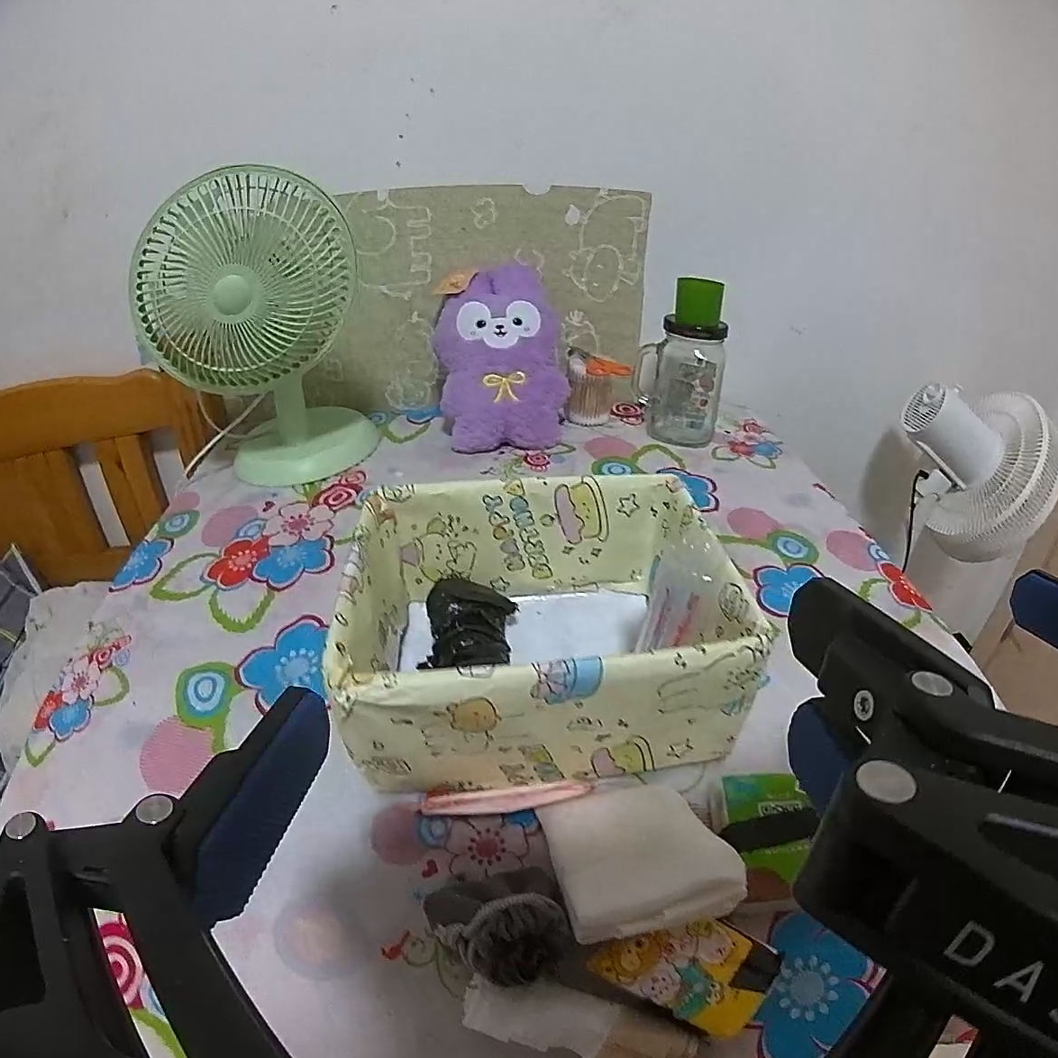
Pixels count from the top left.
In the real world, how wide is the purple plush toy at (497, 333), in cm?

About 12.3 cm across.

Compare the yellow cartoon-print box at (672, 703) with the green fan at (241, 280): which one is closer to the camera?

The yellow cartoon-print box sits closer.

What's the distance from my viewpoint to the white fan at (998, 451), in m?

Approximately 0.615 m.

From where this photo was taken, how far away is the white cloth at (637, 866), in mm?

It's roughly 193 mm from the lens.

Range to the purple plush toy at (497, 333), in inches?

It's about 22.0 in away.

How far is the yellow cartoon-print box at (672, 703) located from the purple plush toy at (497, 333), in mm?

They're about 447 mm apart.

